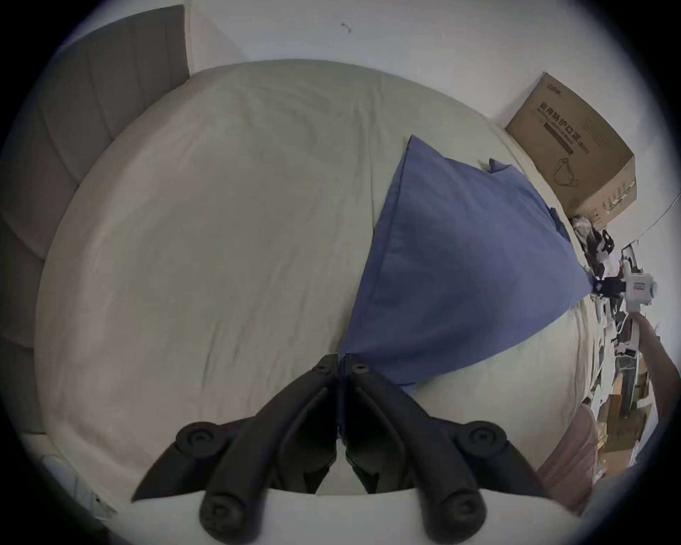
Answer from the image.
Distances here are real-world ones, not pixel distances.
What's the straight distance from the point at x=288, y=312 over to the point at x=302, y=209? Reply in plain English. Roughly 0.091 m in a straight line.
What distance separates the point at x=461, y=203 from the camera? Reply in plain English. Roughly 0.221 m.
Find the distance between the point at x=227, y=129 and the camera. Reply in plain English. It's roughly 0.204 m from the lens.
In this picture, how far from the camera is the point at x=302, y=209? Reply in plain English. It's 0.171 m away.
